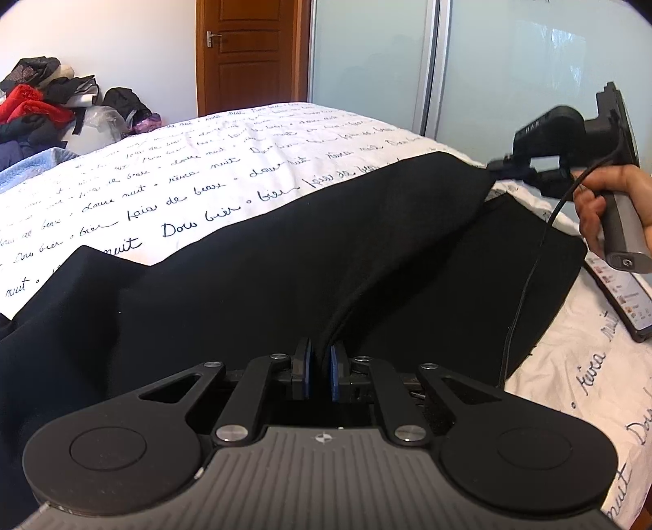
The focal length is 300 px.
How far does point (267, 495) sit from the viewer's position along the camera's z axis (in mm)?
43

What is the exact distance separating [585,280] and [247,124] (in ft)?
2.00

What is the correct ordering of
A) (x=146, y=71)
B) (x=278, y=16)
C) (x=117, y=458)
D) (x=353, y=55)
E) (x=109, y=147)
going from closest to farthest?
(x=117, y=458) → (x=109, y=147) → (x=353, y=55) → (x=146, y=71) → (x=278, y=16)

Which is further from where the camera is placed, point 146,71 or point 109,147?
point 146,71

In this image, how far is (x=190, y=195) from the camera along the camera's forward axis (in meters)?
0.31

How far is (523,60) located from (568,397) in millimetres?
849

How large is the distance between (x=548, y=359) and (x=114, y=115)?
2.30m

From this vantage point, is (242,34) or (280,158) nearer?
(280,158)

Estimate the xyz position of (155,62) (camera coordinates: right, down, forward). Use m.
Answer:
(-1.328, -1.688, 1.710)

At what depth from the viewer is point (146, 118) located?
1731mm

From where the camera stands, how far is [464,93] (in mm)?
733

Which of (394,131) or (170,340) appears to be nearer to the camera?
(170,340)

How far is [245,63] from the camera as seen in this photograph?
2107 mm

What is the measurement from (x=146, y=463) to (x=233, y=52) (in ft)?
9.28

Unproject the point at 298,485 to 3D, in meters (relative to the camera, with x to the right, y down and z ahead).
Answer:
(-0.005, 0.038, 0.046)

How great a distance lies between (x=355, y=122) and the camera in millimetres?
573

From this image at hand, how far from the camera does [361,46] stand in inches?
39.66

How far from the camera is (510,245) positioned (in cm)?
24.5

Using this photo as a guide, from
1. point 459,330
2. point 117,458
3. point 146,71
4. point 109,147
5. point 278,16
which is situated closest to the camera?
point 117,458

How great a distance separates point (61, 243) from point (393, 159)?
0.44m

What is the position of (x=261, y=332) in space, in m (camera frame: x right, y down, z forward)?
(-0.035, 0.031, 0.167)

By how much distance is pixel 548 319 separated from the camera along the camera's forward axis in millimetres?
185

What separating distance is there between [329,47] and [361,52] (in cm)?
26.3
